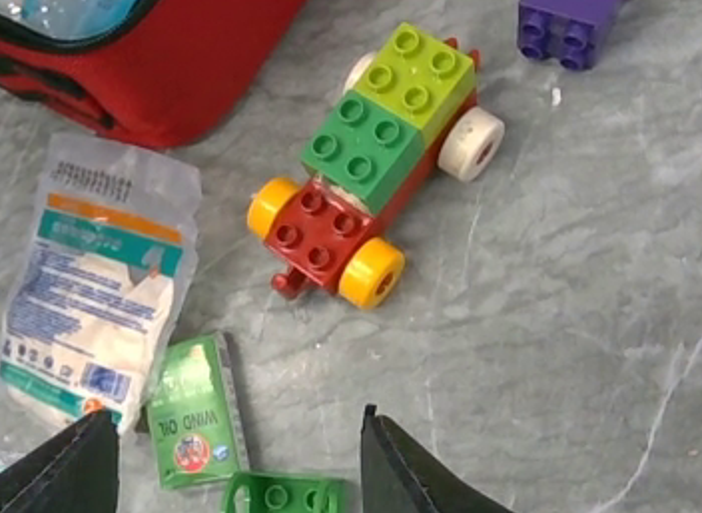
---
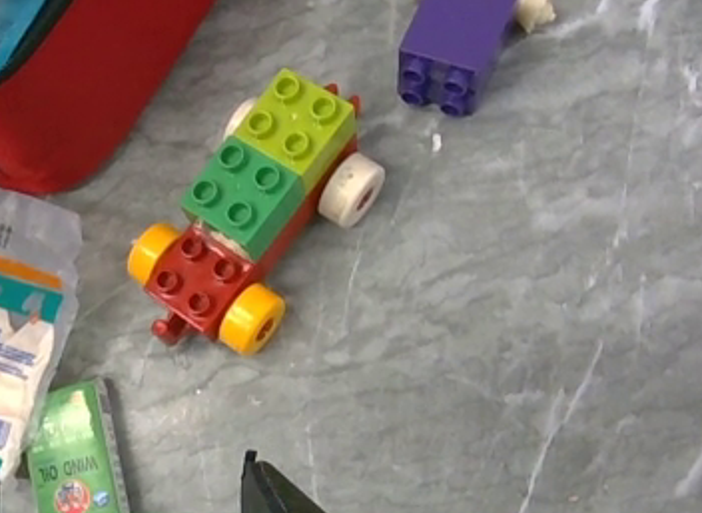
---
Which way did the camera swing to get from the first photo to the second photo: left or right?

right

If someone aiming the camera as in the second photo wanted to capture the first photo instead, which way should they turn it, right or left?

left

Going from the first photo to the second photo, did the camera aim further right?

yes

